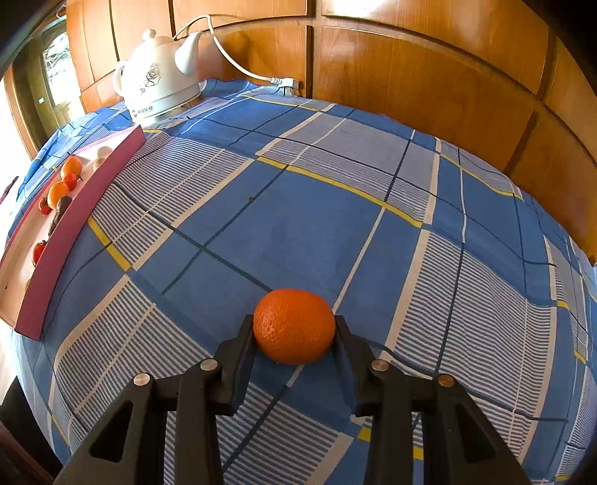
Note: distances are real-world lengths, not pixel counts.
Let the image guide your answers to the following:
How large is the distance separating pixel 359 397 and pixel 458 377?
93mm

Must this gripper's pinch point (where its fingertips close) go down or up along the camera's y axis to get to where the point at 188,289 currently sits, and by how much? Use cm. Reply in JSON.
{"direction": "up", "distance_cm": 1.8}

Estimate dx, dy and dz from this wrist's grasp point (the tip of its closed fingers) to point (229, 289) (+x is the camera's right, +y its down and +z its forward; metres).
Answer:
(-0.040, -0.019, 0.007)

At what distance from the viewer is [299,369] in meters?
0.111

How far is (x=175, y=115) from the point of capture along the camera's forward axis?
306 millimetres

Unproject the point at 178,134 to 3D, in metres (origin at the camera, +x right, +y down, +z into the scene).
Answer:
(-0.157, -0.173, 0.250)

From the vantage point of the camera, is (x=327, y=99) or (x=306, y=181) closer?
(x=306, y=181)

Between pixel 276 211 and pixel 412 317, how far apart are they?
12.3cm

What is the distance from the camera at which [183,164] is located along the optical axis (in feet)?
0.688

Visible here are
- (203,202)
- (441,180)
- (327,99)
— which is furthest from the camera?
(327,99)

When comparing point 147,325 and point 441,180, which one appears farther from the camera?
point 441,180

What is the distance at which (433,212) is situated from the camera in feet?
0.578

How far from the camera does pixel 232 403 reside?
6.3 centimetres

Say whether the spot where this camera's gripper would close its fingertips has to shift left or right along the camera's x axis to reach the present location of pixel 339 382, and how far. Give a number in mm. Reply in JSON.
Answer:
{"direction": "right", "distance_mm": 23}

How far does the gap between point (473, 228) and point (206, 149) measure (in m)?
0.293

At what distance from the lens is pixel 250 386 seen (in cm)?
10.5

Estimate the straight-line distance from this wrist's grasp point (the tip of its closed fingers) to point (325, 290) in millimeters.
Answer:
27

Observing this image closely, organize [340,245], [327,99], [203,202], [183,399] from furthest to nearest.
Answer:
[327,99] > [203,202] > [340,245] > [183,399]

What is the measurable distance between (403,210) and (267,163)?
0.439ft

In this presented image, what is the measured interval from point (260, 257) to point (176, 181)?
127 mm

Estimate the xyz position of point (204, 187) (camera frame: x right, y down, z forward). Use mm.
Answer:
(-81, -66, 190)

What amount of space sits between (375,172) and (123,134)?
352 millimetres

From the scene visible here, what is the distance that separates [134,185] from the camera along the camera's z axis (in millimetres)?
192

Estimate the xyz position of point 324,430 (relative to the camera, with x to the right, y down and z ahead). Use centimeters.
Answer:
(1.5, 8.6, 9.2)

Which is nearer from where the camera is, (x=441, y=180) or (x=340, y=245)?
(x=340, y=245)

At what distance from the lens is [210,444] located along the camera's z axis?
44 millimetres

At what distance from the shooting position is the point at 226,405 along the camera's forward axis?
0.062 m
